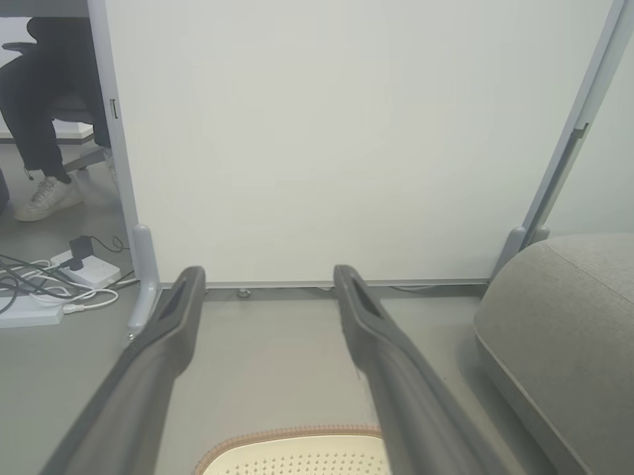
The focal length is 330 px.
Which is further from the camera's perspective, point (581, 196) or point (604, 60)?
point (581, 196)

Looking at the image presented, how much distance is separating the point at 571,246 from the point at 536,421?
0.938 feet

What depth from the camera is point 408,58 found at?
593 mm

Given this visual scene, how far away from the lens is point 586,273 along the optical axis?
1.651 ft

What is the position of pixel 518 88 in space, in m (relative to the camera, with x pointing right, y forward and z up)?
(0.400, 0.674, 0.297)

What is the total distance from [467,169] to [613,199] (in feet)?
1.517

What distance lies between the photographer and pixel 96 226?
108.2cm

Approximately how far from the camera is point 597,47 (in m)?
0.664

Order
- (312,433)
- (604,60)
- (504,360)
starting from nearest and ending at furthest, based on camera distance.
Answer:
(312,433)
(504,360)
(604,60)

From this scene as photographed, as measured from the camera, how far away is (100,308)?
73.8cm

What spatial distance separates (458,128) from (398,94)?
0.519 feet

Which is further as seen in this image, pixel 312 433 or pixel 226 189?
pixel 226 189

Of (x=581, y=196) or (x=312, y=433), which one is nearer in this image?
(x=312, y=433)

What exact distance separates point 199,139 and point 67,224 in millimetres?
878

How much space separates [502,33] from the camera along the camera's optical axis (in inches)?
23.95

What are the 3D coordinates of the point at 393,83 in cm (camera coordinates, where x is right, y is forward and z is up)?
(14.2, 61.1, 28.8)

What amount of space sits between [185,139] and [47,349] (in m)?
0.543

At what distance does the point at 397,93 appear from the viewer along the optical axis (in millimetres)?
623

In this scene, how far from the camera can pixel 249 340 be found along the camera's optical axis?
2.369 feet

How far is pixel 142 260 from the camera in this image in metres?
0.685

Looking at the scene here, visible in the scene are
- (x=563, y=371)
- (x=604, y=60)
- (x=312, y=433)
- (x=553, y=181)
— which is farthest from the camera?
(x=553, y=181)

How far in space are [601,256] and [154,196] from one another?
2.527ft

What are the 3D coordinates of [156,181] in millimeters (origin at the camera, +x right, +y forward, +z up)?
(-321, 606, 112)
